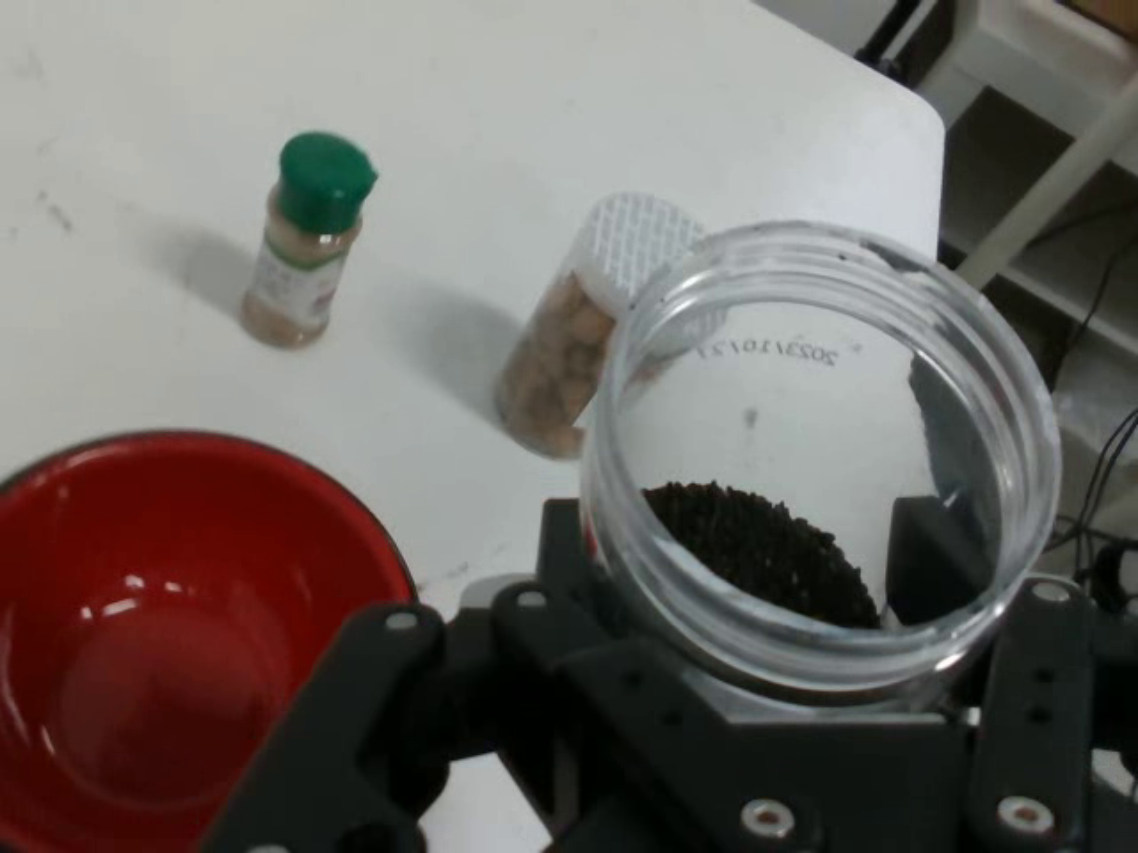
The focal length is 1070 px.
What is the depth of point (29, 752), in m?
0.349
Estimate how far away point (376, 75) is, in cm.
61.3
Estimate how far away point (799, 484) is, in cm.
19.6
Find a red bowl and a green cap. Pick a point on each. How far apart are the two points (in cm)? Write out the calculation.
Red bowl: at (184, 569), depth ≈ 40.0 cm
Green cap: at (329, 176), depth ≈ 41.7 cm
Difference across the image ≈ 15.8 cm
Depth difference = 41.7 - 40.0 = 1.7 cm
Straight-line distance = √(difference across the image² + depth difference²) = √(15.8² + 1.7²) = 15.9 cm
